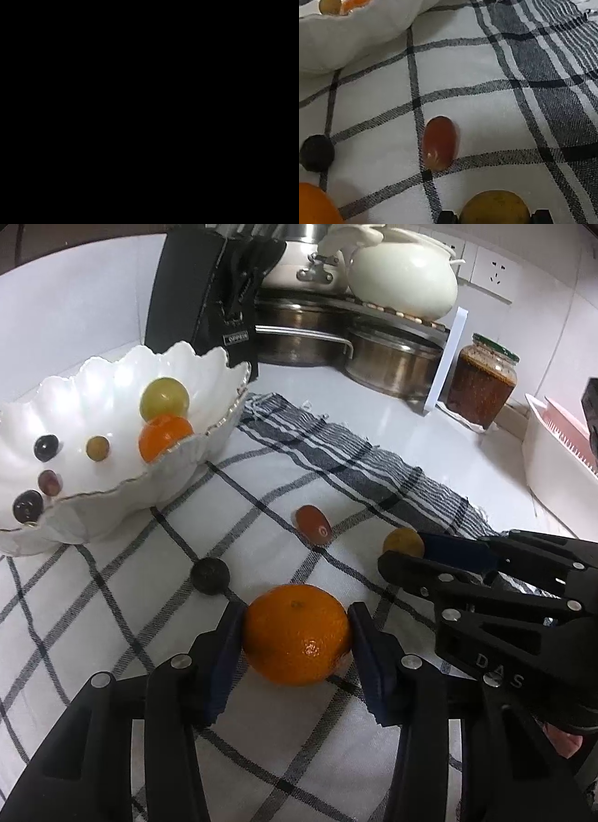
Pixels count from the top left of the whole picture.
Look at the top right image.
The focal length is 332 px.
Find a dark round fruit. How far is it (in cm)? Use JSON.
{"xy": [317, 152], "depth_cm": 16.4}
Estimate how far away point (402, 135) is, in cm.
17.9
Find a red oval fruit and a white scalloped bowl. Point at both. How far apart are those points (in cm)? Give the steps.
Red oval fruit: pixel (440, 141), depth ≈ 16.0 cm
White scalloped bowl: pixel (338, 47), depth ≈ 17.7 cm
Offset in the image plane ≈ 8.6 cm
Depth offset = 17.7 − 16.0 = 1.7 cm
Distance = √(offset in the image plane² + depth offset²) = √(8.6² + 1.7²) = 8.8 cm
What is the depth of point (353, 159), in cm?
17.2
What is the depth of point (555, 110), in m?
0.179
